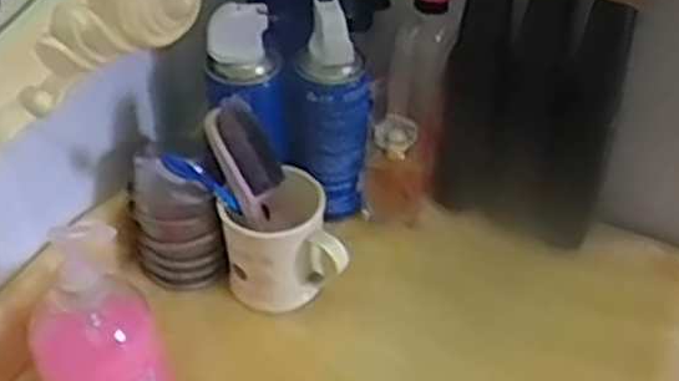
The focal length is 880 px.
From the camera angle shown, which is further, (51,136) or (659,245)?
(659,245)

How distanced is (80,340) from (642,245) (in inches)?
19.13

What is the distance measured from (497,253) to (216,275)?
24.7 centimetres

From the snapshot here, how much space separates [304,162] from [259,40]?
11.8 cm

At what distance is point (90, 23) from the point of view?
0.601 m

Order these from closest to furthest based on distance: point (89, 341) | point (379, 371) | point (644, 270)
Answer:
point (89, 341)
point (379, 371)
point (644, 270)

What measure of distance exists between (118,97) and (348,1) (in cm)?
20.6

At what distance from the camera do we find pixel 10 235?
0.661 m

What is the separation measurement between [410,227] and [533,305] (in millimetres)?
136

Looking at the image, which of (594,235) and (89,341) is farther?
(594,235)

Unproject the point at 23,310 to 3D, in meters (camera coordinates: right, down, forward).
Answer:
(-0.233, 0.088, 0.677)

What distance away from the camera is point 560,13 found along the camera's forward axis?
2.230 ft

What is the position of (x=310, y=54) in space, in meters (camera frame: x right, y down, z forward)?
(-0.023, -0.111, 0.713)

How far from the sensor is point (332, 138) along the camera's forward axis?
75.7 cm

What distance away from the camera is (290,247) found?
2.281 ft

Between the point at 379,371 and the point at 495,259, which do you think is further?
the point at 495,259

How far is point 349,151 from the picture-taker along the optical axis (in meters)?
0.767

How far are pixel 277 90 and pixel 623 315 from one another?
0.347 m

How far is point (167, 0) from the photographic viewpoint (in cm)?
65.1

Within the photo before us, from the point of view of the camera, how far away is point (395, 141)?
2.450 ft

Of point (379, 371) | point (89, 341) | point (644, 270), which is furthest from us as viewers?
point (644, 270)

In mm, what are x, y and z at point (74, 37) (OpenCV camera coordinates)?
(-174, -101, 593)

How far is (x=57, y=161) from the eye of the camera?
68.7 cm
